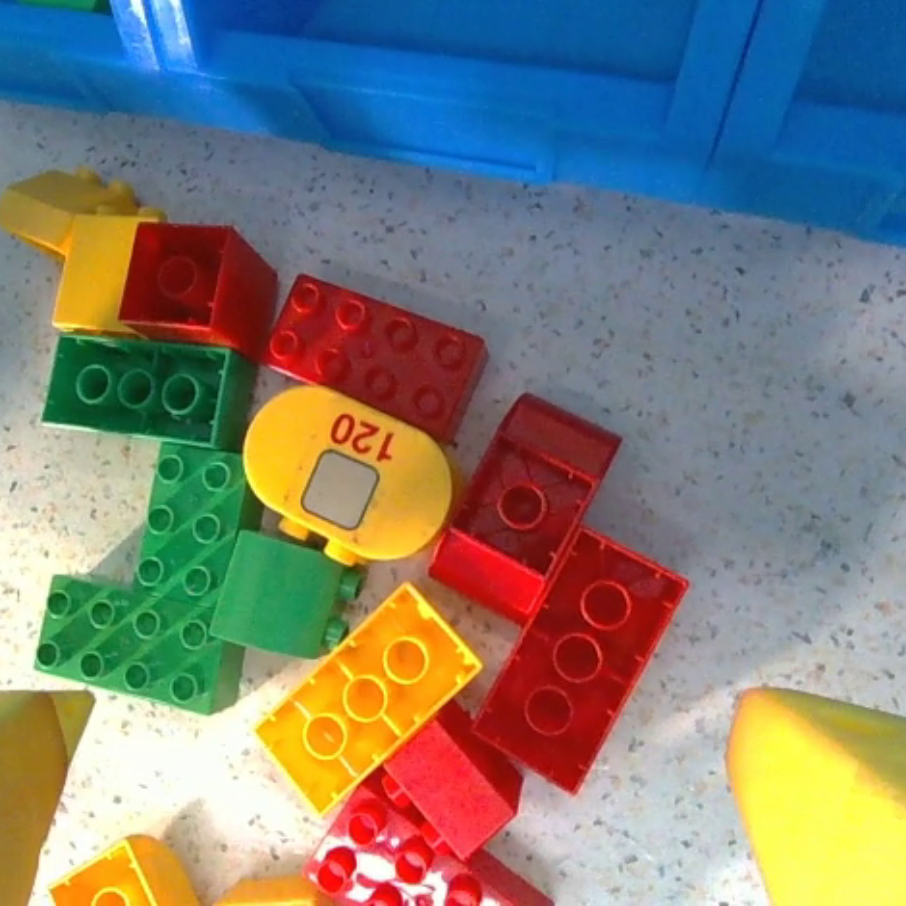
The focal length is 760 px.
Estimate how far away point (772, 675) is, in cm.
20.8
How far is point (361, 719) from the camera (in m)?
0.21
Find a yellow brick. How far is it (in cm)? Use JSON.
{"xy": [403, 664], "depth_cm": 21.4}
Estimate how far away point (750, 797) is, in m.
0.09
